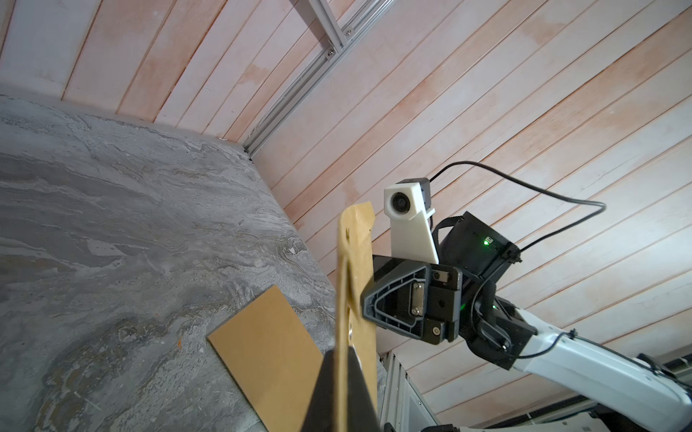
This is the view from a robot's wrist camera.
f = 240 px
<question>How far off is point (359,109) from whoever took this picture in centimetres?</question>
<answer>Around 67 cm.</answer>
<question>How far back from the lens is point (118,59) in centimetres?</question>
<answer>Around 38 cm.</answer>
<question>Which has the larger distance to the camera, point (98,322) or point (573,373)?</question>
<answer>Point (573,373).</answer>
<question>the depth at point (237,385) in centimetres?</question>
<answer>Around 32 cm.</answer>
